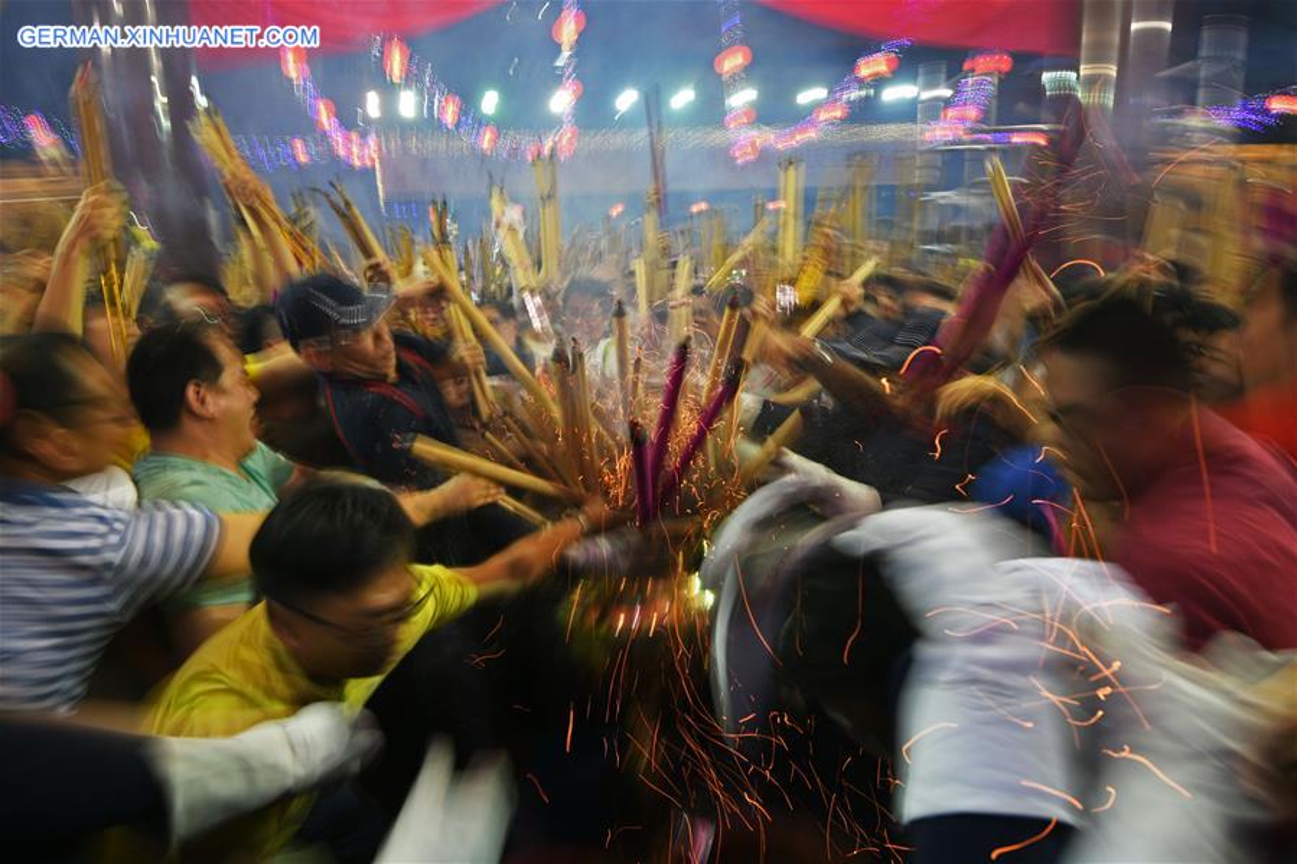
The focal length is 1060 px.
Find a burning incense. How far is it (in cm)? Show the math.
Pixel: (491, 333)
Endpoints: (429, 256), (556, 416)
Span in the image = √((556 − 429)² + (416 − 256)²) = 204 px
True span ≈ 35.8 cm
Distance = focal length × true span / span in the image = 1060 × 35.8 / 204 = 186.0 cm
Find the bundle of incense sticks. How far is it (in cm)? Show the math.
Pixel: (94, 176)
Endpoints: (85, 64), (120, 358)
Span in the image = √((120 − 85)² + (358 − 64)²) = 296 px
True span ≈ 49.9 cm
Distance = focal length × true span / span in the image = 1060 × 49.9 / 296 = 178.7 cm
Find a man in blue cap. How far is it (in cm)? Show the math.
Pixel: (388, 400)
Endpoints: (310, 276), (486, 556)
Span in the image = √((486 − 310)² + (556 − 276)²) = 331 px
True span ≈ 58.0 cm
Distance = focal length × true span / span in the image = 1060 × 58.0 / 331 = 185.7 cm
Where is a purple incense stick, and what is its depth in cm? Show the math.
Pixel: (700, 433)
Endpoints: (657, 508), (742, 361)
Span in the image = √((742 − 657)² + (508 − 361)²) = 170 px
True span ≈ 28.2 cm
Distance = focal length × true span / span in the image = 1060 × 28.2 / 170 = 175.8 cm
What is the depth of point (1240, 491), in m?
1.66
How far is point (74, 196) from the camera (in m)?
1.81
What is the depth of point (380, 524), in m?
1.60
